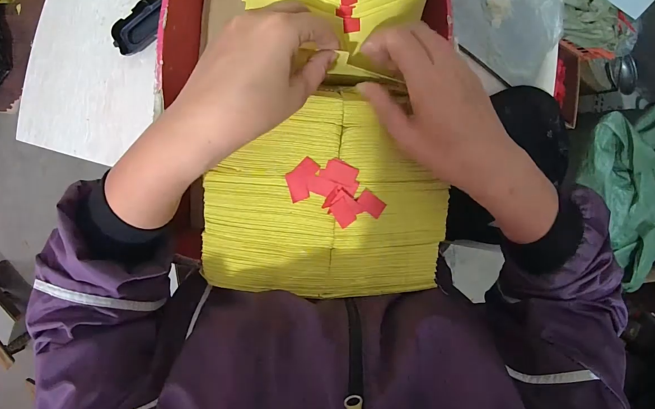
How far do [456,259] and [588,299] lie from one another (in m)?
1.120

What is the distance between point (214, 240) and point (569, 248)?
0.313 m

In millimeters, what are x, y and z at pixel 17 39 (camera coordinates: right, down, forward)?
(-1382, -706, 925)

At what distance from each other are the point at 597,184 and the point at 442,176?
0.678m

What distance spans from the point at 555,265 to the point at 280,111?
0.267 meters

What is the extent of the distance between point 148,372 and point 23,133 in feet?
1.383

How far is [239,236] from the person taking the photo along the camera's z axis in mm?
286

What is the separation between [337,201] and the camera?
0.286 m

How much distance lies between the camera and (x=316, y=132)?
0.277 meters

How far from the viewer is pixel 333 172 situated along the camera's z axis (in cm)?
28.4

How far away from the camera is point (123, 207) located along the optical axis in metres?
0.196

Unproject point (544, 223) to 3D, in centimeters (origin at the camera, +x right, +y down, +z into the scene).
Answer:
(17.8, 1.9, 24.1)

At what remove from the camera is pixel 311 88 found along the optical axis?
0.228 m

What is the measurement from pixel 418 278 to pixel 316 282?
0.310 feet

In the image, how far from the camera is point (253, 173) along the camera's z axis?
277mm

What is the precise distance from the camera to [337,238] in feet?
0.974

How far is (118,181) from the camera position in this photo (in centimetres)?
19.8

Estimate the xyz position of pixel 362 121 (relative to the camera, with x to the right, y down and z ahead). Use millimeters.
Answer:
(30, -69, 281)
